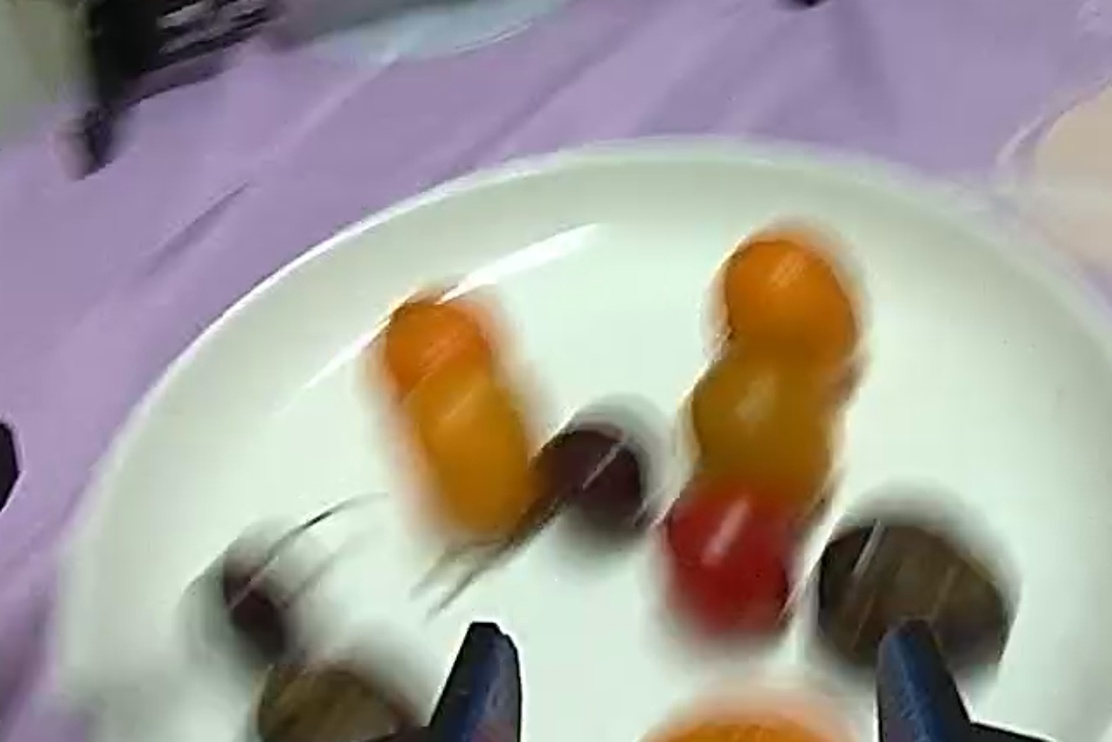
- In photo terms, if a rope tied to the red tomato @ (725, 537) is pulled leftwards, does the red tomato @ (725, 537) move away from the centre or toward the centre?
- toward the centre
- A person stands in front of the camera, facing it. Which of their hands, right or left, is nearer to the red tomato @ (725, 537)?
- left
